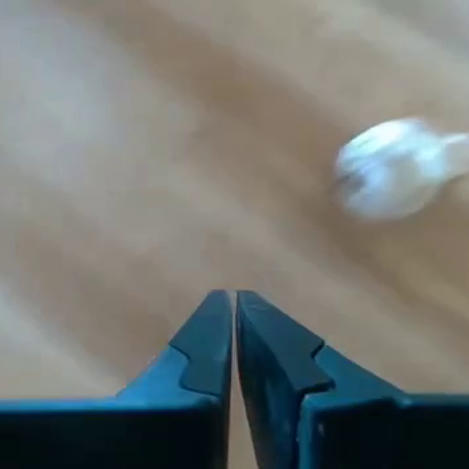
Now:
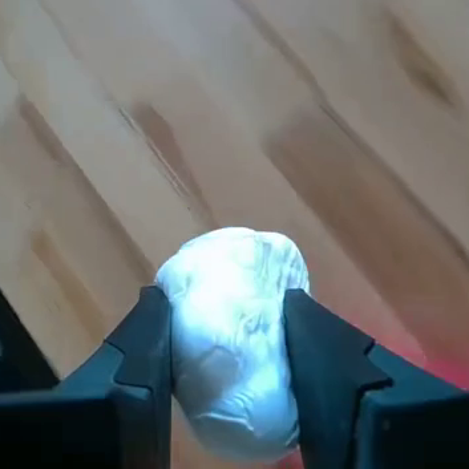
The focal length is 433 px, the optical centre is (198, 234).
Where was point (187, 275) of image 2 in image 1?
moved
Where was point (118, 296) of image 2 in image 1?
out of view
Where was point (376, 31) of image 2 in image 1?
out of view
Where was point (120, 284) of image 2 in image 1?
out of view
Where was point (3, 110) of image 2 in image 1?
out of view
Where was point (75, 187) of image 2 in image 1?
out of view
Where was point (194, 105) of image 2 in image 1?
out of view
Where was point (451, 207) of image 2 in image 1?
out of view
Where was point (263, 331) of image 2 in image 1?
moved
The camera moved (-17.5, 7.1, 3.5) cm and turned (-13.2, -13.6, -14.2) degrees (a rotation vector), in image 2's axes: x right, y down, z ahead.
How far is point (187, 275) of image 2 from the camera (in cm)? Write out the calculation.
Match in image 1: it moved, so can't triangulate
Depth ~ 10.3 cm
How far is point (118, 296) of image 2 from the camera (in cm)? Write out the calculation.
Match in image 1: out of view, so can't triangulate
Depth ~ 25.2 cm
